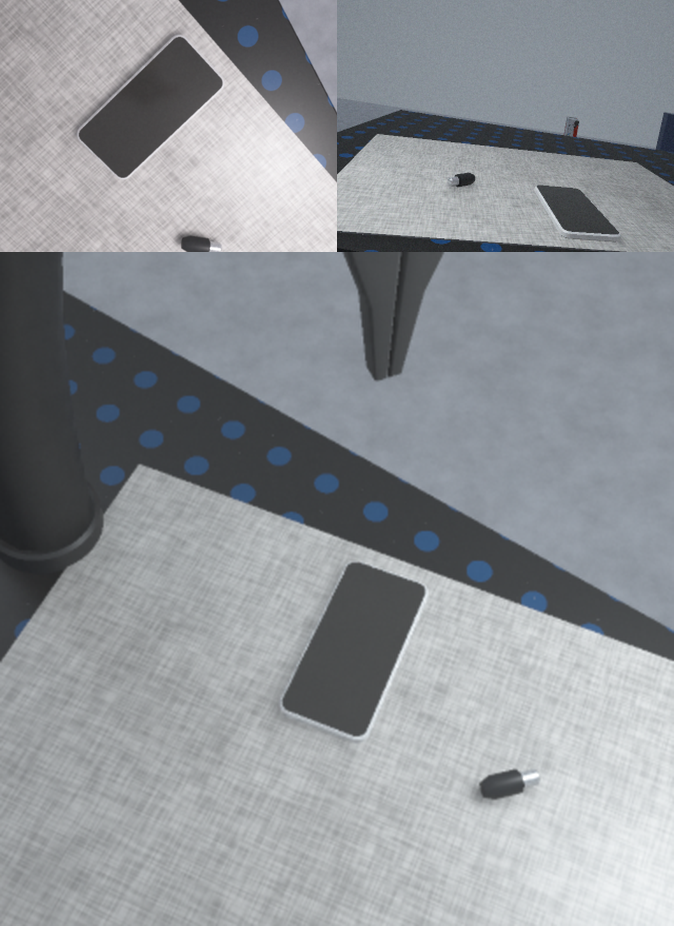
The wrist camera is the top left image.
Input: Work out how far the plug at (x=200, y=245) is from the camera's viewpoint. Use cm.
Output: 39.0
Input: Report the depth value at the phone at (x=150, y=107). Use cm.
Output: 37.3
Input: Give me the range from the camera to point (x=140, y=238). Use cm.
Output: 40.2
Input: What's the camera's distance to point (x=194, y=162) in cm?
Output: 39.2
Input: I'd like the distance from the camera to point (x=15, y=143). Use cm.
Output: 37.9
